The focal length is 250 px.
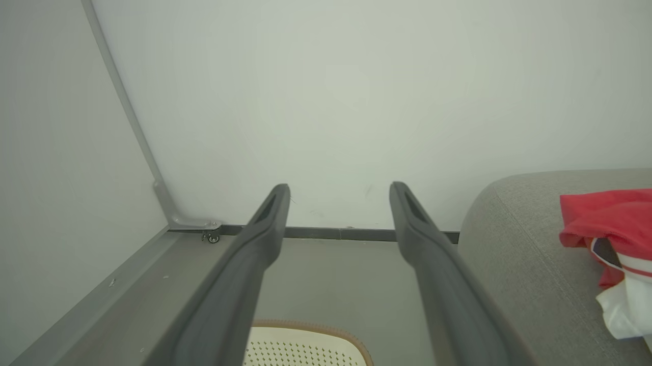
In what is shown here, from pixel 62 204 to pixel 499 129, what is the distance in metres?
1.18

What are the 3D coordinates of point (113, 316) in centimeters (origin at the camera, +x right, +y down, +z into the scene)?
(-65.3, 35.0, 74.1)

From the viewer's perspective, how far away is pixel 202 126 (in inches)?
32.02

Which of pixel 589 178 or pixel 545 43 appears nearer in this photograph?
pixel 589 178

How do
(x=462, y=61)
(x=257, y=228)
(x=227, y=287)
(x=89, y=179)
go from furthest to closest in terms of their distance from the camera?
(x=89, y=179), (x=462, y=61), (x=257, y=228), (x=227, y=287)

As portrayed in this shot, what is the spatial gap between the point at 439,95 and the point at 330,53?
0.29 meters

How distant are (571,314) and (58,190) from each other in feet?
3.54

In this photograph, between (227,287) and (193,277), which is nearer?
(227,287)

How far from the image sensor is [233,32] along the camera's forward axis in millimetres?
644

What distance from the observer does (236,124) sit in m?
0.78

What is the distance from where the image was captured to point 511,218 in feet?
1.31

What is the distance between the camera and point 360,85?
0.64 metres

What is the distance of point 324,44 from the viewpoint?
0.61 m

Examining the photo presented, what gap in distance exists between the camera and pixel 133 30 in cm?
69.8

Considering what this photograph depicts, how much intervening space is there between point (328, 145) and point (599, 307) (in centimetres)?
64.1

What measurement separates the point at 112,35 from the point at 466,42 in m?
0.98

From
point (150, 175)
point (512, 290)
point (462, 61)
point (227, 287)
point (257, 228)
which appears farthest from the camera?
point (150, 175)

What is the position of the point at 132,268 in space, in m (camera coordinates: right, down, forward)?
(-0.675, 0.228, 0.855)

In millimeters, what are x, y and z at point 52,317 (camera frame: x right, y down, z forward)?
(-732, 307, 628)

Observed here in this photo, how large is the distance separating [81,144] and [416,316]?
1057 mm

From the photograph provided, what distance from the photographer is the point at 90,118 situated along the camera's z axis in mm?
730

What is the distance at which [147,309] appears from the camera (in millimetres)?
752

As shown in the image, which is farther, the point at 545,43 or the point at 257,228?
the point at 545,43
